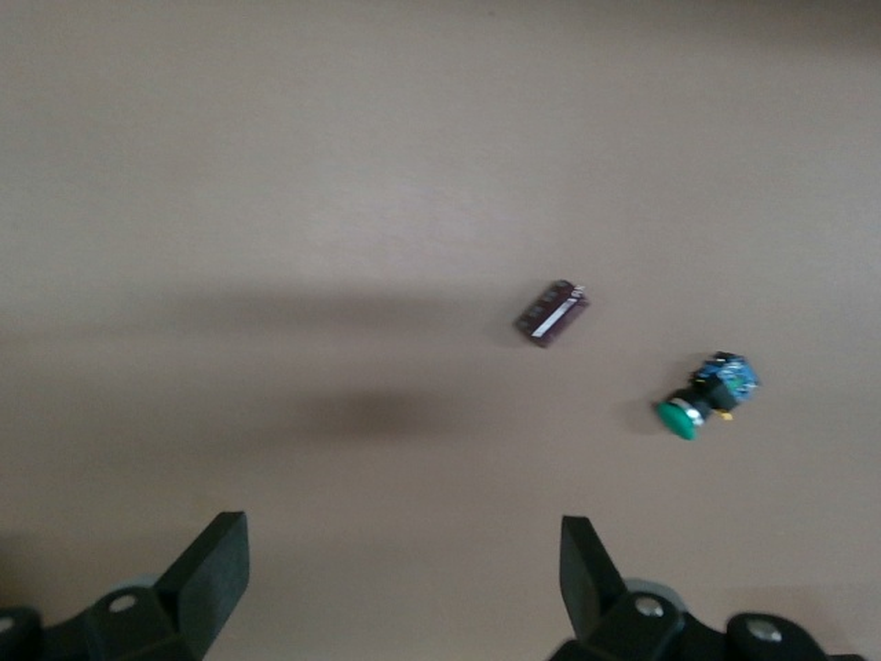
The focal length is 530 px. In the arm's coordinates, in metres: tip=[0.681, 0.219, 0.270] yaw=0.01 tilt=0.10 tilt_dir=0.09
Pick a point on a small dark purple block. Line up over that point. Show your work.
Small dark purple block: at (565, 302)
Going straight down, the gripper lands at: (395, 370)
Offset right in the image ≈ 0.133 m
Offset up in the image ≈ 0.054 m
Image right, in the arm's axes = (cos(yaw), sin(yaw)) = (cos(0.01), sin(0.01)) = (1.000, 0.010)
Image up, in the arm's axes = (-sin(yaw), cos(yaw)) = (-0.010, 1.000)
Move = offset right × image right + offset up × image up = 0.133 × (1.000, 0.010) + 0.054 × (-0.010, 1.000) = (0.132, 0.055) m
New position = tip + move = (0.681, 0.219) + (0.132, 0.055) = (0.813, 0.274) m
Distance to move = √(0.132² + 0.055²) = 0.143 m
Lined up to begin with (within 0.02 m)? 0.143 ≥ 0.02, so no
